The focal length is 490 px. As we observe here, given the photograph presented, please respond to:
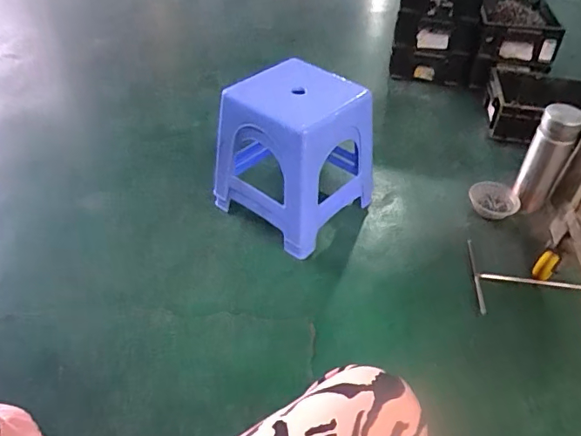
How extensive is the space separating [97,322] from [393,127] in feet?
3.44

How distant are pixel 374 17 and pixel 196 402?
1769 mm

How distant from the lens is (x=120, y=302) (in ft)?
3.06

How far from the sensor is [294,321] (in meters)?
0.94

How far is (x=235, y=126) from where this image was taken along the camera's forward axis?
0.95 metres

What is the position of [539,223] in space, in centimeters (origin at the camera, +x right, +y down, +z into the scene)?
(57.6, 1.3, 110.6)

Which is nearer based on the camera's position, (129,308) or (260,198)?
(129,308)

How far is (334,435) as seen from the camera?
38.3 cm

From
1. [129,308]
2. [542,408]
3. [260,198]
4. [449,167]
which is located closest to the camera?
[542,408]

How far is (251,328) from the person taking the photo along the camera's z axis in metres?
0.93

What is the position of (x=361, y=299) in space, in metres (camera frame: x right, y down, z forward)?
(0.140, 0.159, 0.955)

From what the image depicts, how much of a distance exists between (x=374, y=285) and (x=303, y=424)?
611 mm

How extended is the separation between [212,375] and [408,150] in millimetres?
921

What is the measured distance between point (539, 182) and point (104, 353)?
1008mm

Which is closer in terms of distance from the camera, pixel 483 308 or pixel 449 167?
pixel 483 308

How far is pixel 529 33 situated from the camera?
5.085 feet

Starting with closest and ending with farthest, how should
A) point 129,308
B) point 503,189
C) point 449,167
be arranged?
point 129,308 < point 503,189 < point 449,167

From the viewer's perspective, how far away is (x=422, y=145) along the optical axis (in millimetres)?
1508

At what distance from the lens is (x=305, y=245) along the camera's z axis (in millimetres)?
1023

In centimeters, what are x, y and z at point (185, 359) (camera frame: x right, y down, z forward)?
(-18.6, 25.1, 88.3)

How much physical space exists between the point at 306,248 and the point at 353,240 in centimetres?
10.9

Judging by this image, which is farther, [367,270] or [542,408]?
[367,270]

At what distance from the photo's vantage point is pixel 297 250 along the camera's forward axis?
3.364ft
